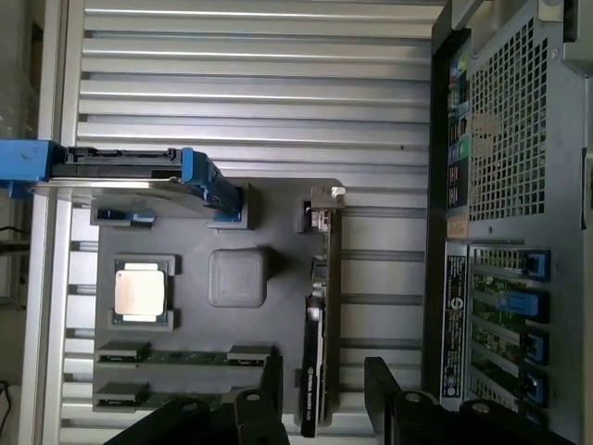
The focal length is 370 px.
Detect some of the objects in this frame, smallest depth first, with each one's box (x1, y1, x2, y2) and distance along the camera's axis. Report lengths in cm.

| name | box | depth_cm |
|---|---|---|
| green RAM stick | [473, 299, 525, 334] | 23.7 |
| green RAM stick | [472, 324, 521, 364] | 24.0 |
| green RAM stick | [473, 273, 526, 295] | 27.9 |
| CPU processor | [109, 255, 178, 330] | 30.9 |

